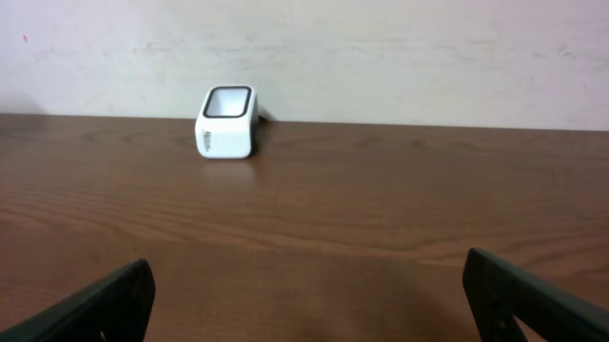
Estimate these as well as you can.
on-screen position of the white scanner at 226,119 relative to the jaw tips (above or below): above
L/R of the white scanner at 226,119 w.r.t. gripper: left
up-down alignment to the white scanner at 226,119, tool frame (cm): down by 5.2
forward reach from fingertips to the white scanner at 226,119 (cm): 38.2
